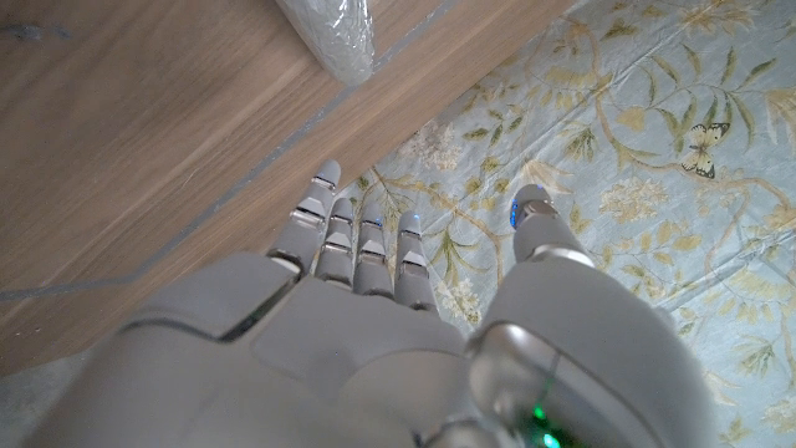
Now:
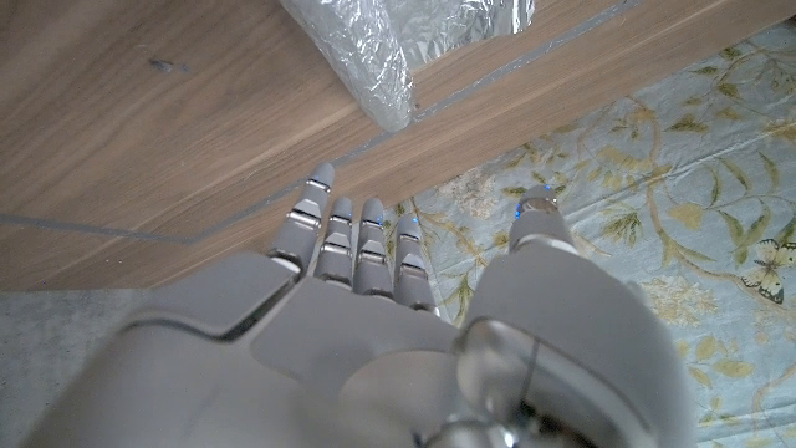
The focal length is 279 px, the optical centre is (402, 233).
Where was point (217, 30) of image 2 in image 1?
out of view
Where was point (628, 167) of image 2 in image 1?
[576, 84]
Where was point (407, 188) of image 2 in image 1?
[367, 157]
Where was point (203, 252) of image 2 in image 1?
[148, 287]
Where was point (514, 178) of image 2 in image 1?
[472, 121]
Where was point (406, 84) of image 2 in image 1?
[368, 17]
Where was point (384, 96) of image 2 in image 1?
[348, 35]
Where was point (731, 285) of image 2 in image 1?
[675, 173]
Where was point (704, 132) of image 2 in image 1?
[634, 34]
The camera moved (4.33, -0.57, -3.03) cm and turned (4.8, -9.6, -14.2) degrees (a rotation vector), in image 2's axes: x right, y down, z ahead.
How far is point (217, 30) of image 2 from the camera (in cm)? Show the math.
Same point in image 1: out of view, so can't triangulate
Estimated depth ≈ 20.3 cm
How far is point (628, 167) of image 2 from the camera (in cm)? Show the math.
Same point in image 1: (576, 84)
Lens distortion: small, but non-square pixels can throw off triangulation
Estimated depth ≈ 49.0 cm
